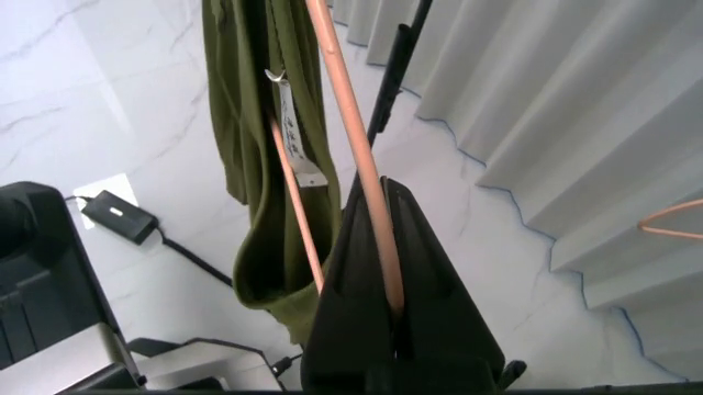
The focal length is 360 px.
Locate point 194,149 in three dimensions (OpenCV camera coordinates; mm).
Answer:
(-574, -176, 1335)

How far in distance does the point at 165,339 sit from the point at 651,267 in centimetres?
145.6

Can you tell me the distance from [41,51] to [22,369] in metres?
1.623

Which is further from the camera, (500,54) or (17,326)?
(500,54)

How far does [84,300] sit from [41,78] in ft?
4.746

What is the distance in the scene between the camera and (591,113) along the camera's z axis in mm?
1046

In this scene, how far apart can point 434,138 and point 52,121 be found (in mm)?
1498

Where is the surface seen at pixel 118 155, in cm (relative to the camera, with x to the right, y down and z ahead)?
(-82.7, -14.8, 126.9)

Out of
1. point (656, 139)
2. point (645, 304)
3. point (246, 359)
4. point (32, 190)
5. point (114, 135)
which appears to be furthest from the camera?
point (114, 135)

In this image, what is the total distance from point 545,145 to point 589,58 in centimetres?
32.3

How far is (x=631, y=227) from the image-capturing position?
3.337 ft

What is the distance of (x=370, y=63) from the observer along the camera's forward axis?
5.718 ft

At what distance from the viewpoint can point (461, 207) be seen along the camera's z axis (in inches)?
55.14

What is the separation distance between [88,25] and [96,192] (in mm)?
882

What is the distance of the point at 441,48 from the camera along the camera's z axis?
1418 millimetres

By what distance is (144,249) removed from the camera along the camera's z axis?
112.0 centimetres

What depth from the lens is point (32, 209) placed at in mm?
422

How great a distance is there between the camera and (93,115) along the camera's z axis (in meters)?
1.331

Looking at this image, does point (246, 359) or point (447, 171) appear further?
point (447, 171)

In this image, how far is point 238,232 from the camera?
1203 millimetres

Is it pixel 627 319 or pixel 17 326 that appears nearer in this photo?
pixel 17 326

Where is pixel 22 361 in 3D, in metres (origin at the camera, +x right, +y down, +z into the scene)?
(-0.332, 0.170, 0.357)

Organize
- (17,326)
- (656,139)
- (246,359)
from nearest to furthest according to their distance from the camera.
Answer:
(17,326)
(246,359)
(656,139)
